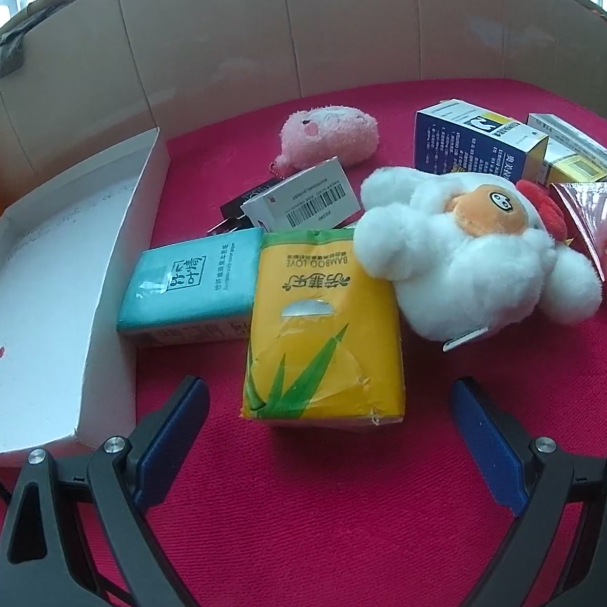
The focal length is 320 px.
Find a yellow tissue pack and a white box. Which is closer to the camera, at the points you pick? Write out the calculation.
Yellow tissue pack: at (325, 330), depth ≈ 9.4 cm
White box: at (74, 355), depth ≈ 13.8 cm
Depths: 9.4 < 13.8
Answer: yellow tissue pack
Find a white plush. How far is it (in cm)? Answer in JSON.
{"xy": [456, 281], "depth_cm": 8.4}
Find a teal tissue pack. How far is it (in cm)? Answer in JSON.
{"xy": [191, 290], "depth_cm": 12.6}
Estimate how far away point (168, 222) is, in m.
0.211
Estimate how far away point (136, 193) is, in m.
0.173
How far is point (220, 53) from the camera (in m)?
0.287
